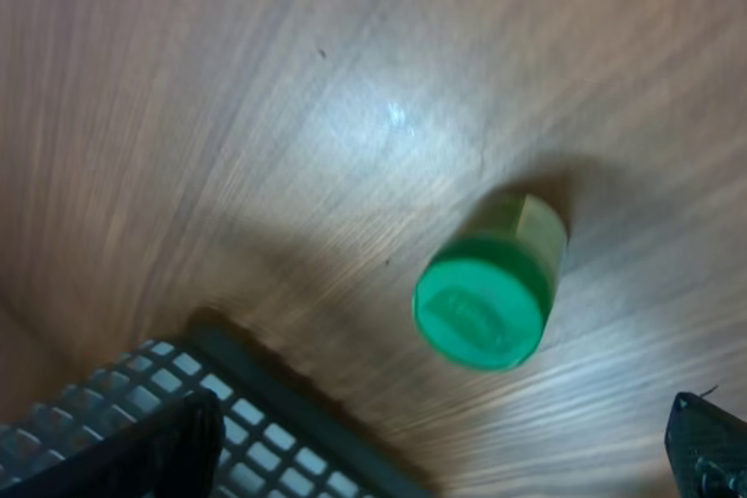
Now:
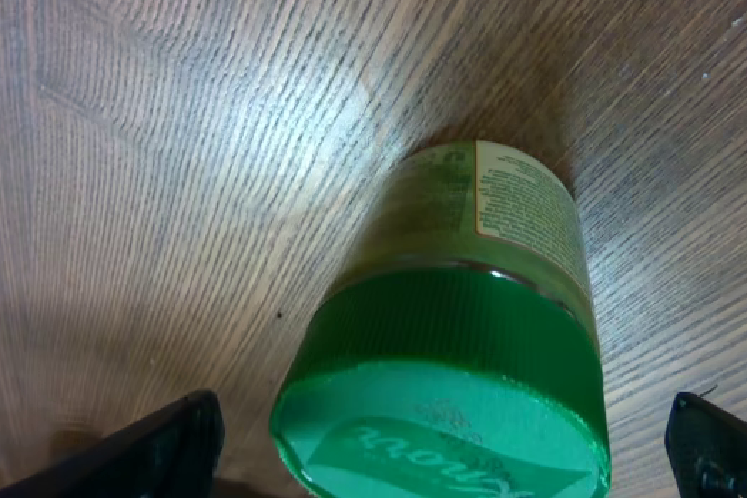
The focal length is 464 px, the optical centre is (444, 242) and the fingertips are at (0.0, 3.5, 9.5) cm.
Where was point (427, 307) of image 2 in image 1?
[492, 252]
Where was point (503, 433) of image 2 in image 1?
[508, 308]
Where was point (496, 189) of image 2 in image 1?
[529, 218]
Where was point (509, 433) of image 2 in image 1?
[511, 308]
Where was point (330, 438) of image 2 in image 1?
[437, 295]
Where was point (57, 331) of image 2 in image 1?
[246, 238]
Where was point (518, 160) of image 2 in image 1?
[544, 208]
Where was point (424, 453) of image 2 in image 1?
[471, 312]
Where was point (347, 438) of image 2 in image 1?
[444, 297]
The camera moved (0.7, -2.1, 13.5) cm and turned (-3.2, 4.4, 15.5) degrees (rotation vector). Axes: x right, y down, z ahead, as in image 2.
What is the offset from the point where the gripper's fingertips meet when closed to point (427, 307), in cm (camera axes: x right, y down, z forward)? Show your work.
In image 1: (492, 252)
Lens distortion: small
Corrected for the turn = (492, 252) rotated by (3.2, -4.4, -15.5) degrees = (454, 218)
Shift in y = 218 - 307 = -89 px
Pixels from centre = 218 - 242 = -24 px
Depth = (focal length * move down - pixels from centre * move ahead) / shift = (464 * (-2.1) - (-24) * 13.5) / (-89) = (-974.4 - (-324)) / (-89) = -650.4 / (-89) = 7.3 cm
Right of the camera = (x - centre x) * depth / focal length = (427 - 444) * 7.3 / 464 = -0.3 cm
Down from the camera = (y - centre y) * depth / focal length = (307 - 242) * 7.3 / 464 = 1.0 cm
From the fingertips = (right, down, depth) - fingertips = (-0.3, 1.0, 7.3) - (0.0, 3.5, 9.5) = (-0.3, -2.5, -2.2) cm
Between the fingers? no
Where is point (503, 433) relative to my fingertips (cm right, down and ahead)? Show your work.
In image 1: (508, 308)
Lens distortion: small
Corrected for the turn = (508, 308) rotated by (3.2, -4.4, -15.5) degrees = (484, 267)
Shift in y = 267 - 433 = -166 px
Pixels from centre = 267 - 242 = 25 px
Depth = (focal length * move down - pixels from centre * move ahead) / shift = (464 * (-2.1) - 25 * 13.5) / (-166) = (-974.4 - 337.5) / (-166) = -1311.9 / (-166) = 7.9 cm
Right of the camera = (x - centre x) * depth / focal length = (503 - 444) * 7.9 / 464 = 1.0 cm
Down from the camera = (y - centre y) * depth / focal length = (433 - 242) * 7.9 / 464 = 3.3 cm
From the fingertips = (right, down, depth) - fingertips = (1.0, 3.3, 7.9) - (0.0, 3.5, 9.5) = (1.0, -0.2, -1.6) cm
Between the fingers? yes
